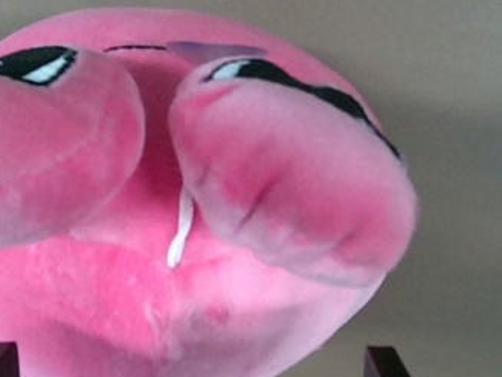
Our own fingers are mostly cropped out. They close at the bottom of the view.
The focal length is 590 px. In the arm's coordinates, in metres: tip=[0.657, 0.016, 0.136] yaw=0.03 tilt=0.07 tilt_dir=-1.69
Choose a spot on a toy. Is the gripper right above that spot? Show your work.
Toy: pixel (150, 197)
Spot straight below the gripper: (198, 360)
Gap right in the picture ≈ -0.009 m
Gap up in the picture ≈ 0.050 m
Picture right, in the arm's axes = (cos(yaw), sin(yaw)) = (cos(0.03), sin(0.03)) = (1.000, 0.030)
Picture up, in the arm's axes = (-sin(yaw), cos(yaw)) = (-0.030, 1.000)
Move = gap right × picture right + gap up × picture up = -0.009 × (1.000, 0.030) + 0.050 × (-0.030, 1.000) = (-0.010, 0.050) m
New position = tip + move = (0.657, 0.016) + (-0.010, 0.050) = (0.647, 0.066) m
Distance to move = √((-0.010)² + 0.050²) = 0.051 m
Lined up (within 0.02 m)? 0.051 ≥ 0.02, so no
